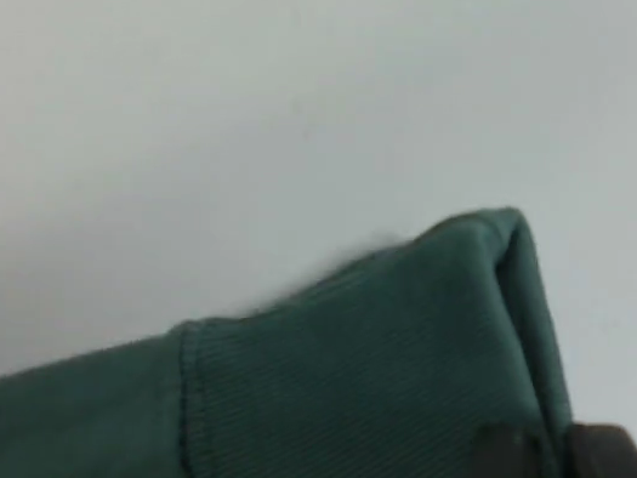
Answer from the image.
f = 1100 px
The depth of the spot at <62, 30> is 12.3 inches.
Of the spot at <516, 239> and the spot at <22, 176>, the one farther from the camera is the spot at <22, 176>.
In camera coordinates, the spot at <102, 297> has a depth of 11.4 inches.
The spot at <63, 265> lies at roughly 11.6 inches from the camera.
From where the picture was taken, the spot at <231, 157> is about 11.3 inches away.
The distance from the camera to the spot at <60, 371> is 10.8 inches.
